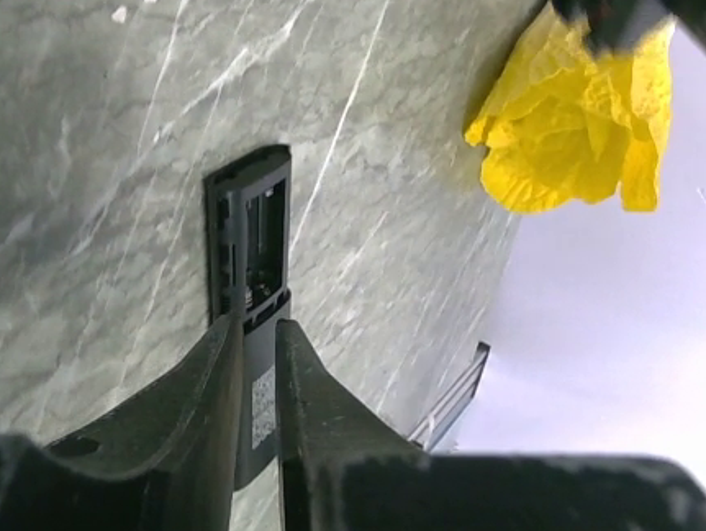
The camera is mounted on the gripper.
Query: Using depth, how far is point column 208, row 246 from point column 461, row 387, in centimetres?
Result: 55.7 centimetres
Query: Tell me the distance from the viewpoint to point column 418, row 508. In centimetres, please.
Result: 3.3 centimetres
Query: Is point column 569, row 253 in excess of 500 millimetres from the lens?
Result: yes
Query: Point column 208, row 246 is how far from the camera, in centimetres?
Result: 21.3 centimetres
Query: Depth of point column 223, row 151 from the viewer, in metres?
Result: 0.201 metres
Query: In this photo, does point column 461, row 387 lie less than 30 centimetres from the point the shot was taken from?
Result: no
